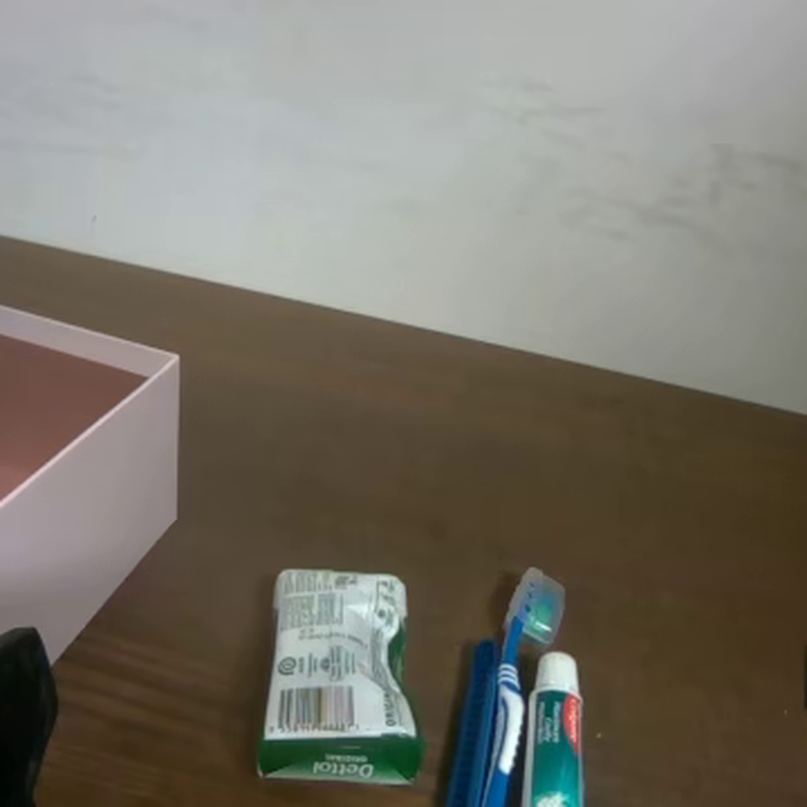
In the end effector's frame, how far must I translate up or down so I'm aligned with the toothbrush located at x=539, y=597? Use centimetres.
15.5 cm down
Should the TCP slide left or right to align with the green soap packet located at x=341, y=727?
Left
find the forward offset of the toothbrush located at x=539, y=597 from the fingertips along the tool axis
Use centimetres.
Approx. 20.3 cm
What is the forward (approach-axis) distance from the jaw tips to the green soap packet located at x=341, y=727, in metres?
Approx. 0.104 m
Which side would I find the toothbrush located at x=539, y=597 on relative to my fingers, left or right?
Right
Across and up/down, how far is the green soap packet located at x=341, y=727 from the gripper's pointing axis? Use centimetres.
2.1 cm left, 12.9 cm down
